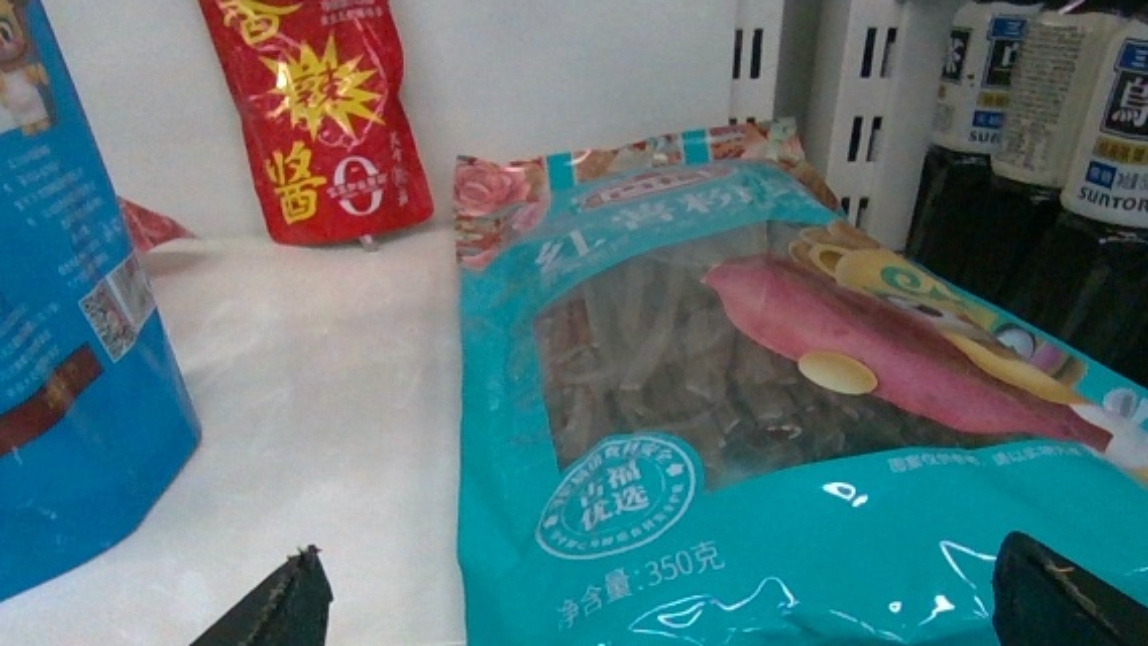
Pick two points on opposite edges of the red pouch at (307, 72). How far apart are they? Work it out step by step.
Actual span: about 9.2 cm
Opposite edges: (232, 96), (401, 43)
Apparent span = sqrt((401 - 232)^2 + (96 - 43)^2) = 177 px
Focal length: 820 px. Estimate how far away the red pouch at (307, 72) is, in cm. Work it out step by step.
Distance from the camera = focal length * actual span / apparent span = 820 * 9.2 / 177 = 42.6 cm
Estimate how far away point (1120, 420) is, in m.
0.222
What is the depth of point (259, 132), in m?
0.426
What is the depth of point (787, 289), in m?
0.256
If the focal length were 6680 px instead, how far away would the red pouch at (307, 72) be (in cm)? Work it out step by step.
Distance from the camera = focal length * actual span / apparent span = 6680 * 9.2 / 177 = 347.2 cm
